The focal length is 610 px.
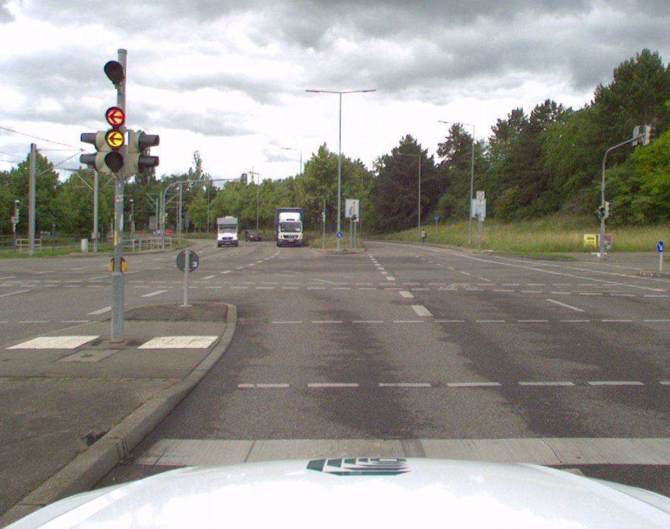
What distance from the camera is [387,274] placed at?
21.4m

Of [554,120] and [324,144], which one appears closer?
[324,144]

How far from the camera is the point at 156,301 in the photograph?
13.1 meters

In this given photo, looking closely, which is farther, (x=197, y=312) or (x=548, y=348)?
(x=197, y=312)

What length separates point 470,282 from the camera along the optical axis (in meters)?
17.5

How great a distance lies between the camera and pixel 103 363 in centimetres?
703

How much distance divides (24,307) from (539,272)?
667 inches

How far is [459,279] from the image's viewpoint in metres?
19.0

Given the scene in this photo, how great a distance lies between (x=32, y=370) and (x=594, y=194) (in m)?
59.3

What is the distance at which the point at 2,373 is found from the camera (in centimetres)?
663

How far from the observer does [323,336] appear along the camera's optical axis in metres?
8.84

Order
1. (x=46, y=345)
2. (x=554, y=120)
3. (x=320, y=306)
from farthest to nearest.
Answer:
(x=554, y=120) → (x=320, y=306) → (x=46, y=345)

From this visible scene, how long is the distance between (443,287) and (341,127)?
28209mm

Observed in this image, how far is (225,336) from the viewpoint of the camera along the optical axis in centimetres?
880

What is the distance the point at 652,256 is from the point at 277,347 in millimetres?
30720

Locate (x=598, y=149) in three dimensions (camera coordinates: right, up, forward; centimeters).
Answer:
(2318, 1005, 5251)

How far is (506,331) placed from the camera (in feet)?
29.6

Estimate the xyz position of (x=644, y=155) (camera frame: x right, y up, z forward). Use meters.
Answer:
(24.96, 8.64, 48.12)

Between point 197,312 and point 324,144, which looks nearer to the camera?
point 197,312

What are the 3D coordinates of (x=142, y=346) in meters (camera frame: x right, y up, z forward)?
(-2.47, -1.02, 7.94)

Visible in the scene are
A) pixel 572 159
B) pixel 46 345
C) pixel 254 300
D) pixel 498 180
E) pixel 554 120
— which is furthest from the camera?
pixel 498 180

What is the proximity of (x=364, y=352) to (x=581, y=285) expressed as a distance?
10916 mm

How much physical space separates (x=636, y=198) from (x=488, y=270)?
100 feet
